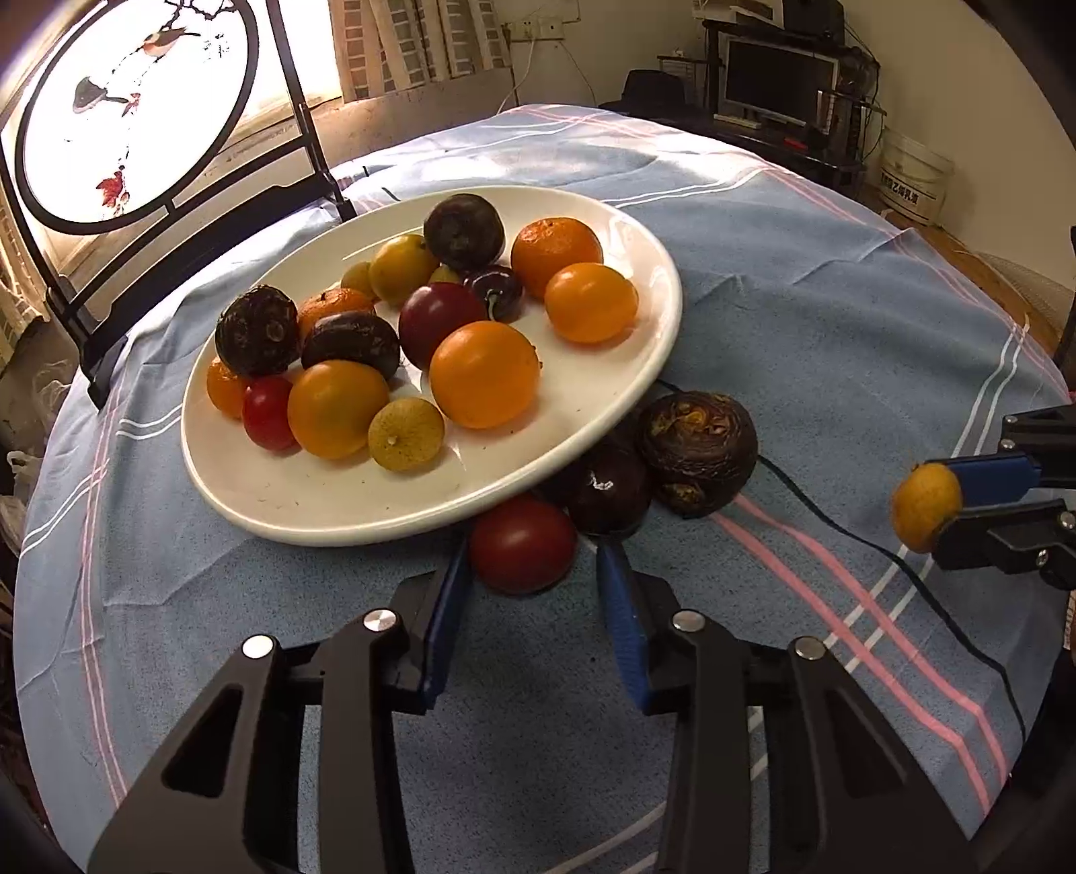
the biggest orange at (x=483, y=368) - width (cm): 3.9
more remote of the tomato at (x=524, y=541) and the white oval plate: white oval plate
